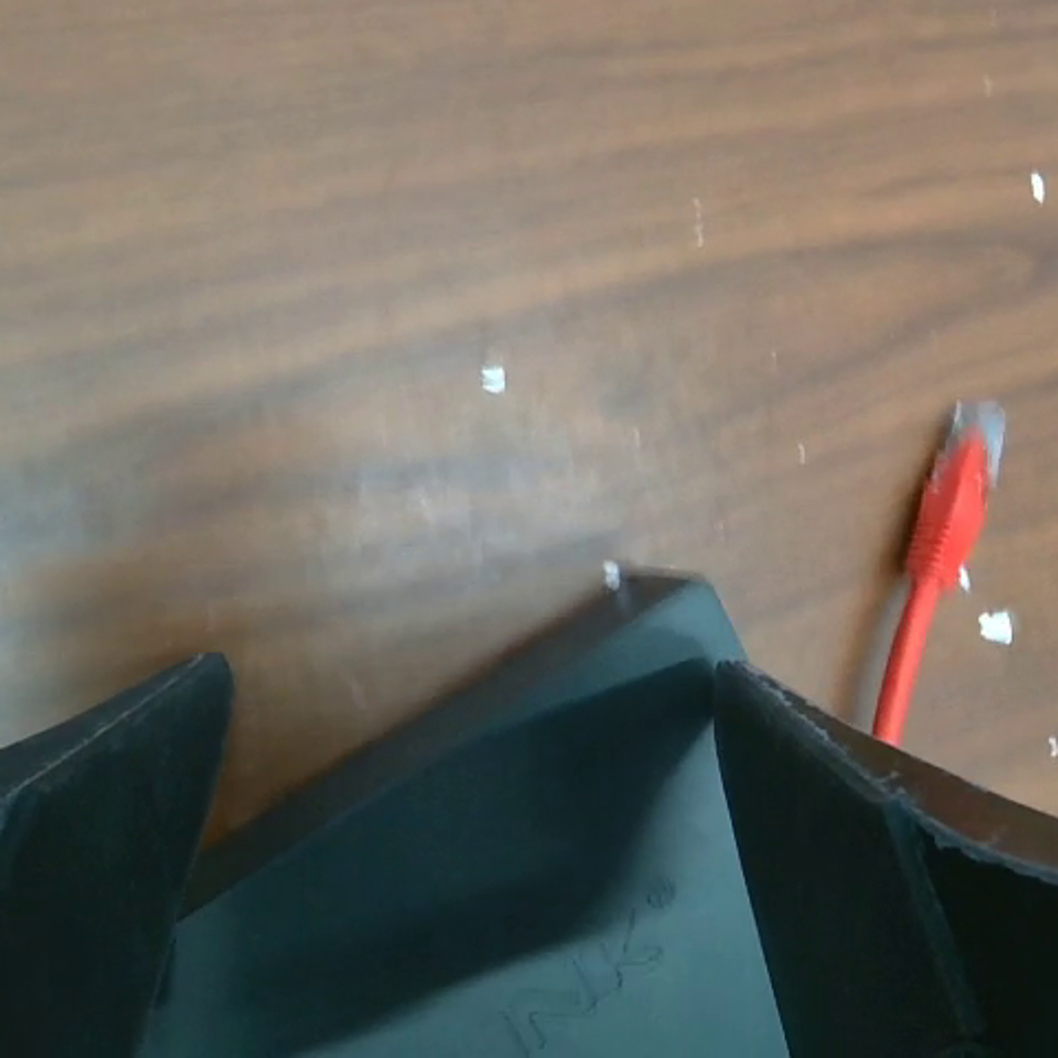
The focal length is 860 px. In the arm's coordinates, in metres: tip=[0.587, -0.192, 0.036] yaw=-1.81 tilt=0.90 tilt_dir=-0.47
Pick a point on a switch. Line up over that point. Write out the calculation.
Switch: at (525, 882)
Spot straight below the gripper: (448, 666)
Gap right in the picture: about 0.007 m
Gap up in the picture: about -0.033 m
Picture right, in the arm's axes = (cos(yaw), sin(yaw)) = (cos(-1.81), sin(-1.81)) = (-0.237, -0.972)
Picture up, in the arm's axes = (-sin(yaw), cos(yaw)) = (0.972, -0.237)
Move = gap right * picture right + gap up * picture up = 0.007 * (-0.237, -0.972) + (-0.033) * (0.972, -0.237) = (-0.034, 0.001) m
Target = tip + move = (0.587, -0.192) + (-0.034, 0.001) = (0.553, -0.191) m
Length of the move = sqrt((-0.034)^2 + 0.001^2) = 0.034 m
Lined up before the move (within 0.02 m)? 0.034 >= 0.02, so no
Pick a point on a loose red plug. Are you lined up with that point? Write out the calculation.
Loose red plug: at (944, 497)
Spot straight below the gripper: (448, 666)
Gap right in the picture: about 0.112 m
Gap up in the picture: about 0.035 m
Picture right, in the arm's axes = (cos(yaw), sin(yaw)) = (cos(-1.81), sin(-1.81)) = (-0.237, -0.972)
Picture up, in the arm's axes = (-sin(yaw), cos(yaw)) = (0.972, -0.237)
Move = gap right * picture right + gap up * picture up = 0.112 * (-0.237, -0.972) + 0.035 * (0.972, -0.237) = (0.007, -0.117) m
Target = tip + move = (0.587, -0.192) + (0.007, -0.117) = (0.594, -0.309) m
Length of the move = sqrt(0.007^2 + (-0.117)^2) = 0.117 m
Lined up (within 0.02 m)? 0.117 >= 0.02, so no
